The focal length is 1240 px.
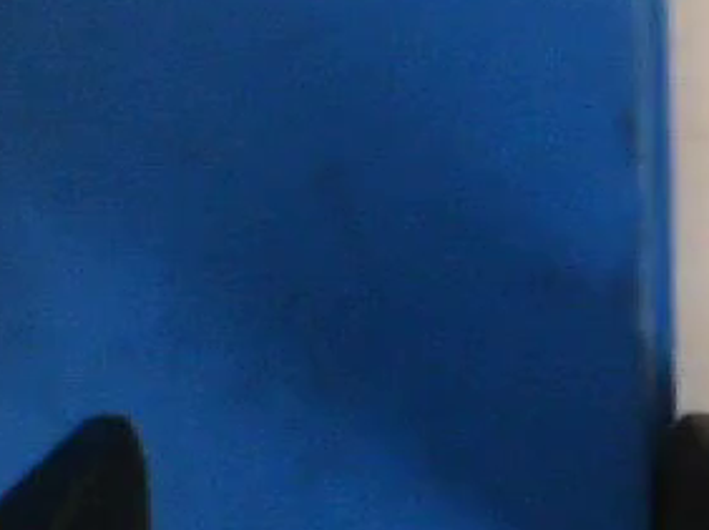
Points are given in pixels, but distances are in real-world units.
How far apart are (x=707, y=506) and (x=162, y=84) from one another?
7.7 cm

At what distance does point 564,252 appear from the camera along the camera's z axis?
0.130m

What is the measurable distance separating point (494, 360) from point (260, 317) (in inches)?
1.08

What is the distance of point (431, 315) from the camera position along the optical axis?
0.135 m

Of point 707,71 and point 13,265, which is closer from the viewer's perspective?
point 707,71

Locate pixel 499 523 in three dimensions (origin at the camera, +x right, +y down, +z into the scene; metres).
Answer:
(0.016, 0.028, 0.135)

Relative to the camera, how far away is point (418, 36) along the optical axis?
13.2 centimetres

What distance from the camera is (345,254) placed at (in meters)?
0.138

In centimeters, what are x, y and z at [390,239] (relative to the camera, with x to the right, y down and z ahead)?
(0.4, -0.3, 13.6)

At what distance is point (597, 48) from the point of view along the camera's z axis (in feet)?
0.414

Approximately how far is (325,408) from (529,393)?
0.077 ft

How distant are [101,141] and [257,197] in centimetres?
2.1

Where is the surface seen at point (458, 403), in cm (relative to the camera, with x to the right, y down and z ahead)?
(1.1, 1.5, 13.5)

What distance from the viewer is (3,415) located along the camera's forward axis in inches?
6.10

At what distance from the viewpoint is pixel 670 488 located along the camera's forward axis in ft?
0.338

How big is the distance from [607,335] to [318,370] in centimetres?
3.3

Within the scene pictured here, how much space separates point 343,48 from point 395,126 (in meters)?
0.011

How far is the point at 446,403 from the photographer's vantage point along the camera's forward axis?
0.136 meters

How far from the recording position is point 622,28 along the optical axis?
0.125 m
